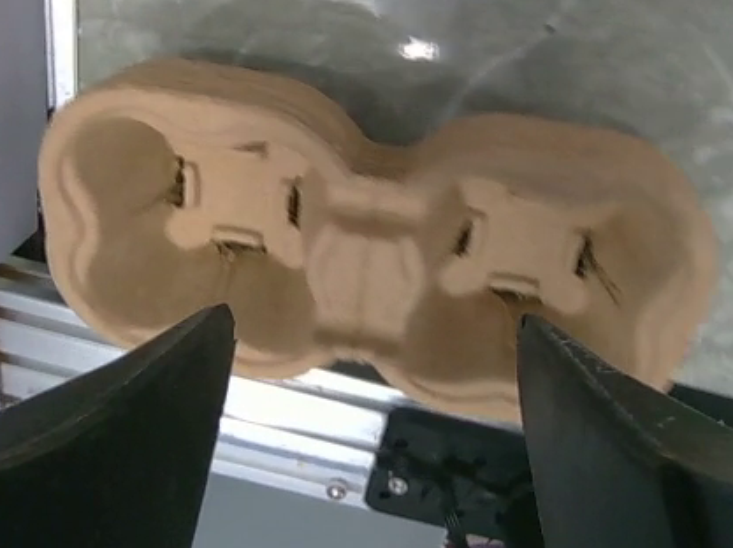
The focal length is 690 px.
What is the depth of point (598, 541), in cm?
8.8
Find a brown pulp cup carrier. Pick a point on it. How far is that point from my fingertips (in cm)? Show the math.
Where the fingertips would meet: at (372, 325), depth ~ 14.9 cm
Brown pulp cup carrier: at (201, 185), depth ~ 26.0 cm
Ahead = object depth - fingertip depth = 26.0 - 14.9 = 11.1 cm
Right of the fingertips ~ -6.9 cm
Down from the fingertips ~ -4.0 cm
Distance = sqrt(ahead**2 + right**2 + down**2) = sqrt(11.1**2 + (-6.9)**2 + (-4.0)**2) = 13.7 cm
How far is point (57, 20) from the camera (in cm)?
27.8
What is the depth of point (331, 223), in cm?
21.7
